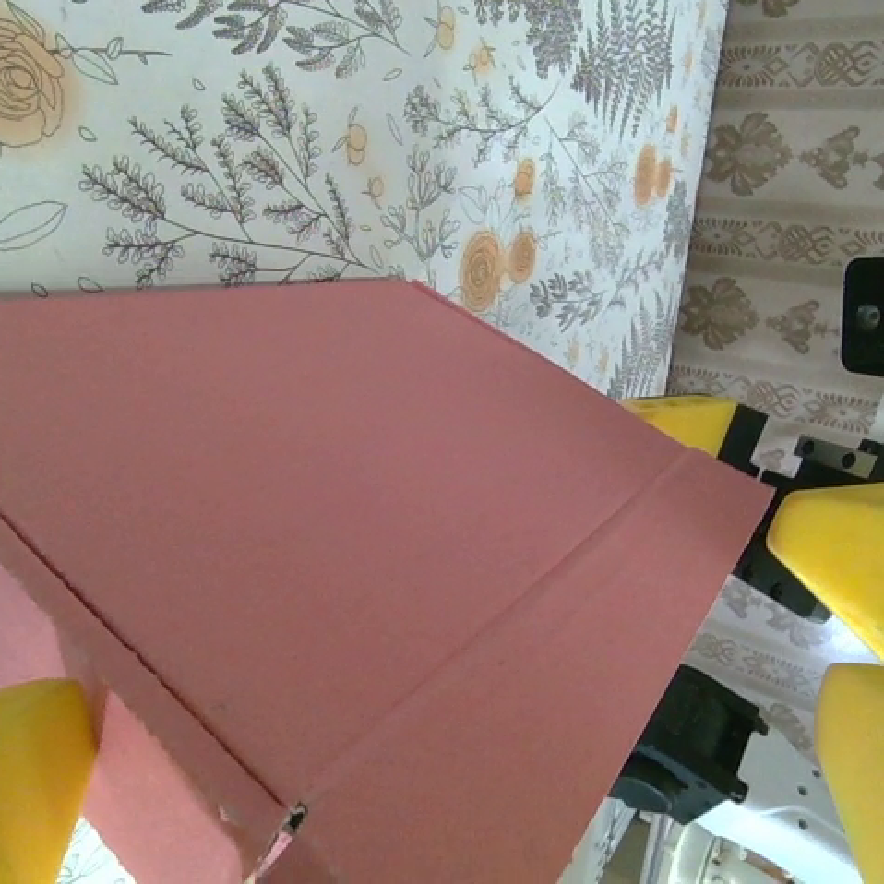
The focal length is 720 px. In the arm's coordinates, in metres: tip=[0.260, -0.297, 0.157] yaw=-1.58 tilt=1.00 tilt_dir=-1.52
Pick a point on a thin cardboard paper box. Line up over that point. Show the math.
Thin cardboard paper box: pixel (366, 571)
Where the gripper would land: (355, 662)
Offset right in the image ≈ 0.019 m
Offset up in the image ≈ -0.001 m
Image right, in the arm's axes = (cos(yaw), sin(yaw)) = (cos(-1.58), sin(-1.58)) = (-0.009, -1.000)
Image up, in the arm's axes = (-sin(yaw), cos(yaw)) = (1.000, -0.009)
Move = offset right × image right + offset up × image up = 0.019 × (-0.009, -1.000) + (-0.001) × (1.000, -0.009) = (-0.001, -0.019) m
New position = tip + move = (0.260, -0.297) + (-0.001, -0.019) = (0.259, -0.316) m
Length of the move = √((-0.001)² + (-0.019)²) = 0.019 m
Lined up before moving (within 0.02 m)? 0.019 < 0.02, so yes
